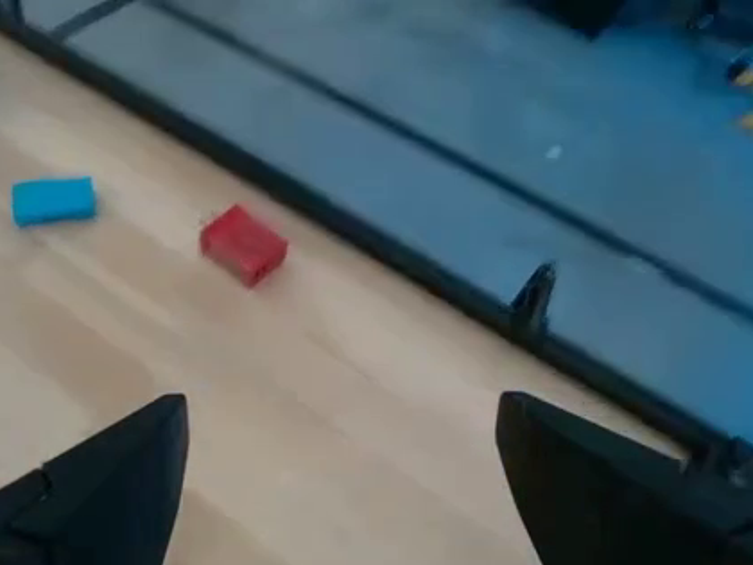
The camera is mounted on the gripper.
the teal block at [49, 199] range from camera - 0.47 meters
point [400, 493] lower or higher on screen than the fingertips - lower
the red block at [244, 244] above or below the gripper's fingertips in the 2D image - above
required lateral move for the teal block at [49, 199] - left
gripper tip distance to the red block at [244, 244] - 0.36 meters
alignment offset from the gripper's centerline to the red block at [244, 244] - 0.05 meters to the left, 0.05 meters down
